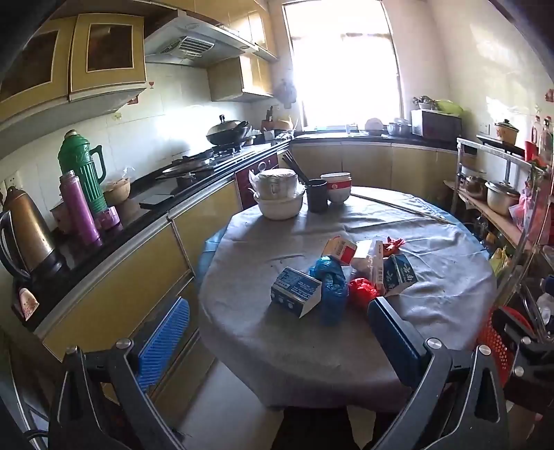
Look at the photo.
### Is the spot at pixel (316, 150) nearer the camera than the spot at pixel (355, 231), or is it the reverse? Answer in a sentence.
Between the spot at pixel (316, 150) and the spot at pixel (355, 231), the one that comes first in depth is the spot at pixel (355, 231).

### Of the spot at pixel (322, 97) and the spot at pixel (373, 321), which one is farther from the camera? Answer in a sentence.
Depth comparison of the spot at pixel (373, 321) and the spot at pixel (322, 97): the farther is the spot at pixel (322, 97).

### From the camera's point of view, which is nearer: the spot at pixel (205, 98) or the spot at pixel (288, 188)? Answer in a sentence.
Measured from the camera, the closer of the spot at pixel (205, 98) and the spot at pixel (288, 188) is the spot at pixel (288, 188).

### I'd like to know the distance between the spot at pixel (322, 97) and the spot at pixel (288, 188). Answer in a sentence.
The vector from the spot at pixel (322, 97) to the spot at pixel (288, 188) has a length of 1.88m.

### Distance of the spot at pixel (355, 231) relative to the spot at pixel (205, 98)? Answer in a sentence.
A string stretched from the spot at pixel (205, 98) to the spot at pixel (355, 231) would measure 1.62m.

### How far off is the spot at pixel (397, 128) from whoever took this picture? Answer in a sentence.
In this image, the depth of the spot at pixel (397, 128) is roughly 1.60m.

